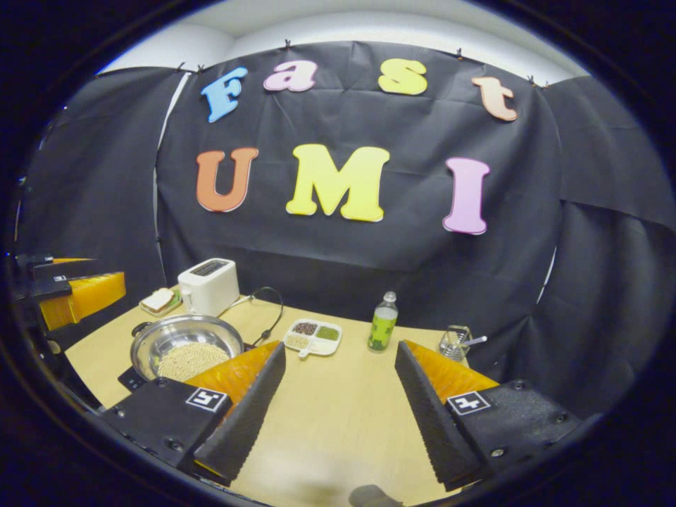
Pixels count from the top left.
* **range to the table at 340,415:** 32 centimeters.
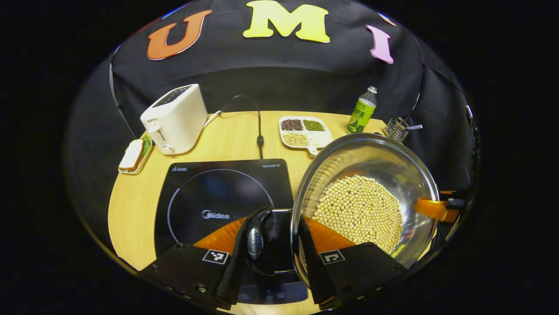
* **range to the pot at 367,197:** 19 centimeters.
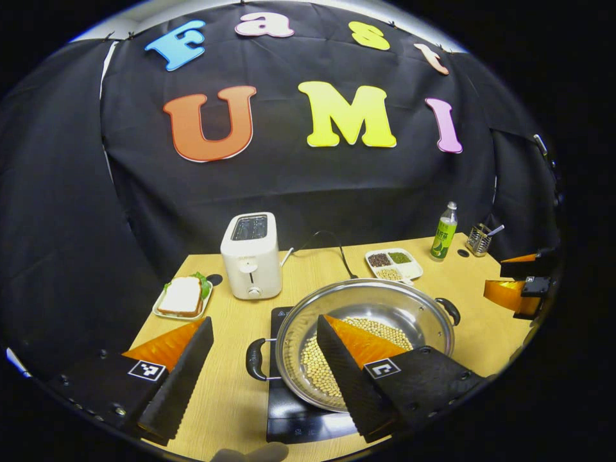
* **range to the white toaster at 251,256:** 38 centimeters.
